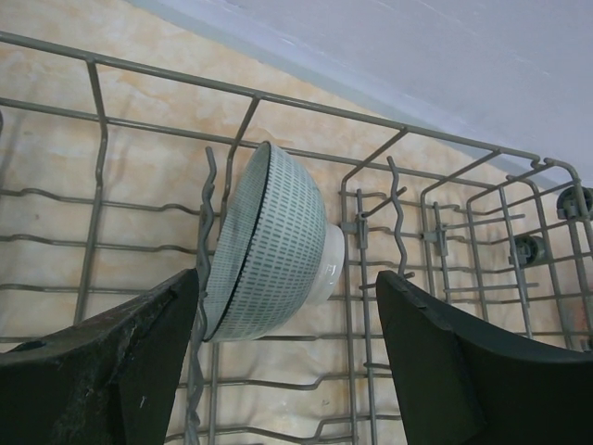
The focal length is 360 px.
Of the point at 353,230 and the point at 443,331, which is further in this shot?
the point at 353,230

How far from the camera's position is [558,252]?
1.313ft

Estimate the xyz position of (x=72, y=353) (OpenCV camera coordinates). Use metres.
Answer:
(-0.042, 0.024, 0.067)

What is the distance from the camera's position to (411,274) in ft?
1.030

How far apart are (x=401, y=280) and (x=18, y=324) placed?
21.9 centimetres

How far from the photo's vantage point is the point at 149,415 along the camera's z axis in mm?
98

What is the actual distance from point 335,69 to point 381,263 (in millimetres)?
196

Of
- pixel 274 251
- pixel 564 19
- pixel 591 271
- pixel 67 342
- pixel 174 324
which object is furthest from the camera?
pixel 591 271

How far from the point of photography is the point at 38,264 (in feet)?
0.726

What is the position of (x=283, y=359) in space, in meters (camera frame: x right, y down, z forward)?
(-0.010, 0.096, 0.259)

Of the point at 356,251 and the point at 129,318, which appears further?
the point at 356,251

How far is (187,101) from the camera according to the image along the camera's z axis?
0.941 feet

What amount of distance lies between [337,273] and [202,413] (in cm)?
13.0

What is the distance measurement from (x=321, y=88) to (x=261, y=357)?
0.242m

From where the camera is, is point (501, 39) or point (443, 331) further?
point (501, 39)

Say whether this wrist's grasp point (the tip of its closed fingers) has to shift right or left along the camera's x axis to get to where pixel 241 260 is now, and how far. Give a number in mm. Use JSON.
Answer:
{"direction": "left", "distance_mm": 31}

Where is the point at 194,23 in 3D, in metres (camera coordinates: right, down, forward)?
(-0.090, -0.177, 0.315)

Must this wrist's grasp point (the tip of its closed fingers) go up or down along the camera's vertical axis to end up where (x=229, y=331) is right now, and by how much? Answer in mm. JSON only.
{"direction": "down", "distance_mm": 28}

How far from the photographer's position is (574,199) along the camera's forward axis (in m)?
0.294

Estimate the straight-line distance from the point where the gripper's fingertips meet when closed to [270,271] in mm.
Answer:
9

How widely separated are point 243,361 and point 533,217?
0.352m

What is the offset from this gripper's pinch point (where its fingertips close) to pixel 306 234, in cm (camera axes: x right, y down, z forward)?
(0.8, -1.6, 1.5)

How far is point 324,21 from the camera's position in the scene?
321 mm

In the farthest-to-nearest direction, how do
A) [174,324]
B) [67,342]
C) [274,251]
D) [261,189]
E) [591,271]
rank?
1. [591,271]
2. [261,189]
3. [274,251]
4. [174,324]
5. [67,342]

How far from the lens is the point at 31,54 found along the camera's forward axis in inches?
9.97

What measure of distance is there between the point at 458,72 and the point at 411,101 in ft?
0.169

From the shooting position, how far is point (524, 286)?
31.3 cm
